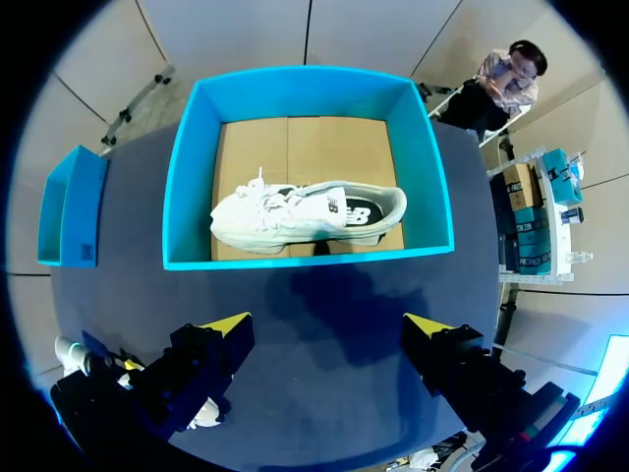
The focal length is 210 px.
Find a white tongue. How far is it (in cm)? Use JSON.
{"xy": [326, 206], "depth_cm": 25.6}
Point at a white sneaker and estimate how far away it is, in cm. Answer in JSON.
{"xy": [260, 218], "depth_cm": 26.1}
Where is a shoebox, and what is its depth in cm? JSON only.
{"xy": [319, 98], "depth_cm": 31.9}
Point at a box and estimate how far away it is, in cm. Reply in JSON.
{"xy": [302, 90], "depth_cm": 29.2}
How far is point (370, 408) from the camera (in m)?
0.341
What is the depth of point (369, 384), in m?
0.346
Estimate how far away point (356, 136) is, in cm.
38.0
